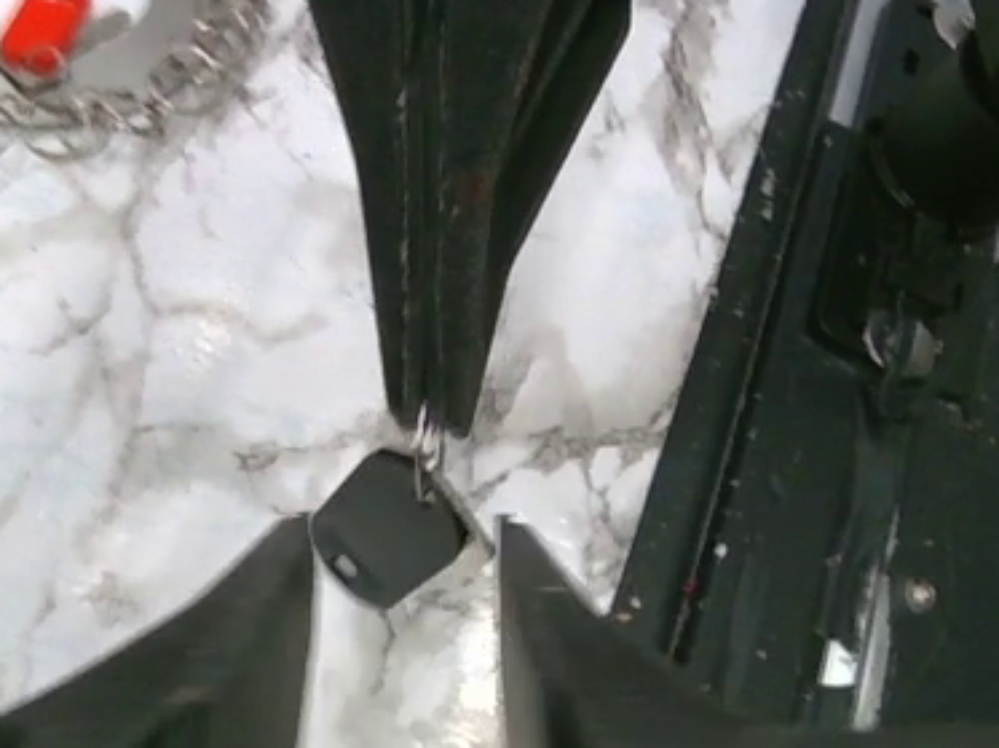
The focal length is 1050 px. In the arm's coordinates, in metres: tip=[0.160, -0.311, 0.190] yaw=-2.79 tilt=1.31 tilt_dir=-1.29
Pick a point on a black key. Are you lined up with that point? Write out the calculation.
Black key: pixel (389, 529)
Spot straight below the gripper: (382, 579)
Error right in the picture ~ 0.000 m
Error up in the picture ~ 0.008 m
Picture right, in the arm's axes = (cos(yaw), sin(yaw)) = (cos(-2.79), sin(-2.79)) = (-0.939, -0.344)
Picture up, in the arm's axes = (-sin(yaw), cos(yaw)) = (0.344, -0.939)
Move = error right * picture right + error up * picture up = 0.000 * (-0.939, -0.344) + 0.008 * (0.344, -0.939) = (0.003, -0.008) m
Target = tip + move = (0.160, -0.311) + (0.003, -0.008) = (0.163, -0.319) m
Distance to move = sqrt(0.003**2 + (-0.008)**2) = 0.009 m
Lined up (within 0.02 m)? 0.009 < 0.02, so yes
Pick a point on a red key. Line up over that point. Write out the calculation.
Red key: pixel (41, 22)
Spot straight below the gripper: (382, 579)
Error right in the picture ~ -0.099 m
Error up in the picture ~ 0.228 m
Picture right, in the arm's axes = (cos(yaw), sin(yaw)) = (cos(-2.79), sin(-2.79)) = (-0.939, -0.344)
Picture up, in the arm's axes = (-sin(yaw), cos(yaw)) = (0.344, -0.939)
Move = error right * picture right + error up * picture up = -0.099 * (-0.939, -0.344) + 0.228 * (0.344, -0.939) = (0.171, -0.180) m
Target = tip + move = (0.160, -0.311) + (0.171, -0.180) = (0.331, -0.491) m
Distance to move = sqrt(0.171**2 + (-0.180)**2) = 0.248 m
Lined up before moving (within 0.02 m)? 0.248 >= 0.02, so no
